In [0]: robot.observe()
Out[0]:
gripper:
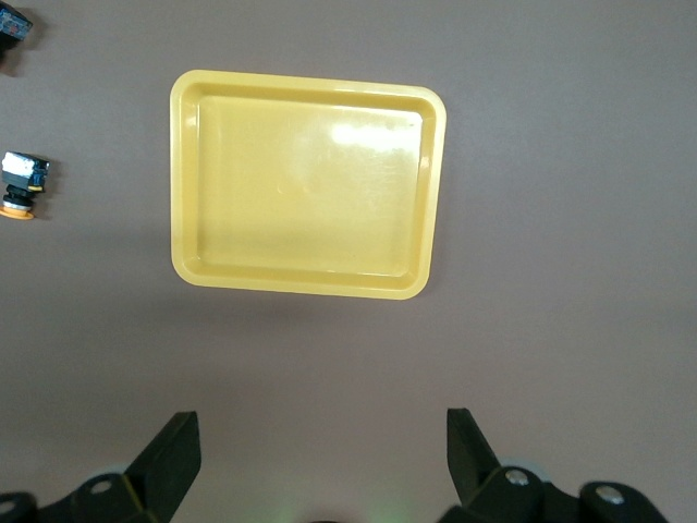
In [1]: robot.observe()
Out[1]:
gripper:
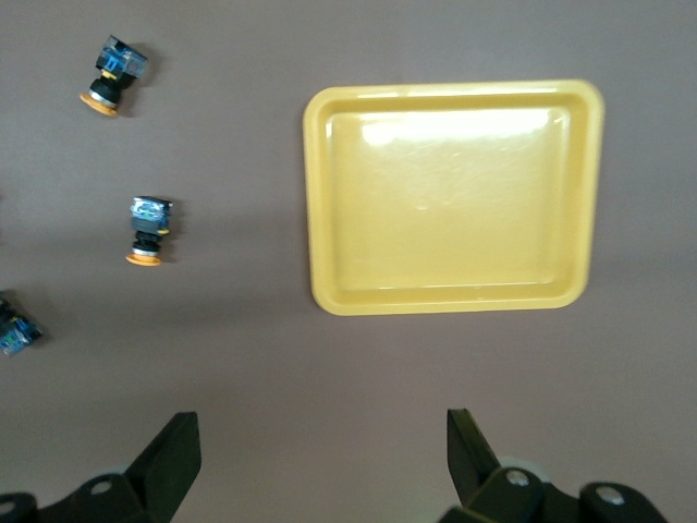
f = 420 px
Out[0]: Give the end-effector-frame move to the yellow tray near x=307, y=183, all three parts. Left by 4 cm, then up by 12 cm, then forward by 40 cm
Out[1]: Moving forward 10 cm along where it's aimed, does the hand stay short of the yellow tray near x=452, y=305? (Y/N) Y
